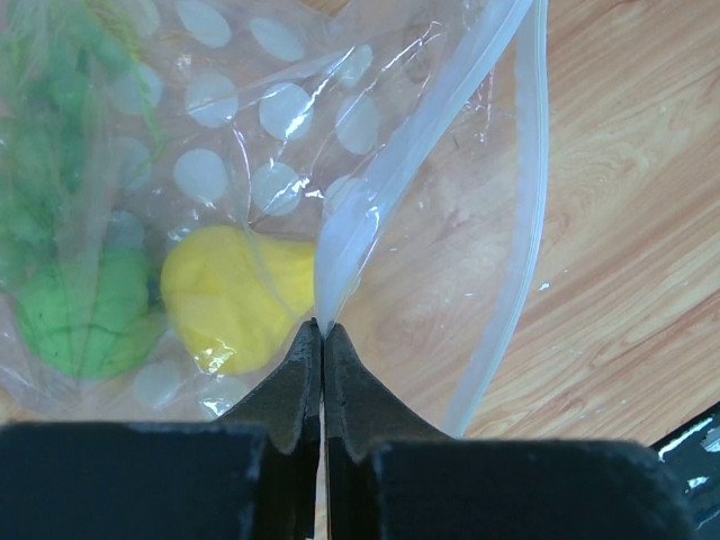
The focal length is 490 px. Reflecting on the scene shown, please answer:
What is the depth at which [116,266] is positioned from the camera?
0.24 m

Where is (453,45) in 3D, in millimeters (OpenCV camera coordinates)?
(50, -121, 266)

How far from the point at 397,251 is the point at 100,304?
0.528 ft

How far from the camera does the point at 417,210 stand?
0.28 metres

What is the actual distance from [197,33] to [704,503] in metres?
0.44

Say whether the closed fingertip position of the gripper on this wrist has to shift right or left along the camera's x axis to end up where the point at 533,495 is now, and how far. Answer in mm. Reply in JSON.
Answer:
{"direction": "right", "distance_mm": 22}

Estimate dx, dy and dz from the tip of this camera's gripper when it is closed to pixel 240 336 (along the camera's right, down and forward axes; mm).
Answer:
(-46, 13, 79)

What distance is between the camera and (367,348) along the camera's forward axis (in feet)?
0.97

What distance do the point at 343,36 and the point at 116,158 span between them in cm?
13.5

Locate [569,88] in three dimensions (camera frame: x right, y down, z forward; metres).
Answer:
(0.118, -0.102, 0.281)

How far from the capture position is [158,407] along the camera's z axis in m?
0.27

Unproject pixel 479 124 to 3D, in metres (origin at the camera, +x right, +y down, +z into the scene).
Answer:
(0.067, -0.082, 0.279)

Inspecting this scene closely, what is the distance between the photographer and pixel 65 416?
266 millimetres

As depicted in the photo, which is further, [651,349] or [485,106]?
[651,349]

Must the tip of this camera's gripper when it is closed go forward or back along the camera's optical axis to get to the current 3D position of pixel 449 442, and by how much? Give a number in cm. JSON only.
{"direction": "back", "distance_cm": 11.6}

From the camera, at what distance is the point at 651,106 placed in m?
0.29

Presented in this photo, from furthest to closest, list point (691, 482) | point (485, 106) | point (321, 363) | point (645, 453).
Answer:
point (691, 482) → point (485, 106) → point (321, 363) → point (645, 453)

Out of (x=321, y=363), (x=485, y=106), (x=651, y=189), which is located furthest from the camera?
(x=651, y=189)

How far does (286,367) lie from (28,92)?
0.755ft

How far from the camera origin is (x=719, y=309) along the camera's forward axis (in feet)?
1.05

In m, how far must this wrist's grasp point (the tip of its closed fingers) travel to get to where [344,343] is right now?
0.03

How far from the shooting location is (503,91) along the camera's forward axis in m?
0.28

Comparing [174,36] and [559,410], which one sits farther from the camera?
[559,410]

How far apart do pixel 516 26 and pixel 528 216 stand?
0.10 meters

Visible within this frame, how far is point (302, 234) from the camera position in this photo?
0.857 feet

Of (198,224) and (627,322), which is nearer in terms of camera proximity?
(198,224)

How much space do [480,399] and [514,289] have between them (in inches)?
2.86
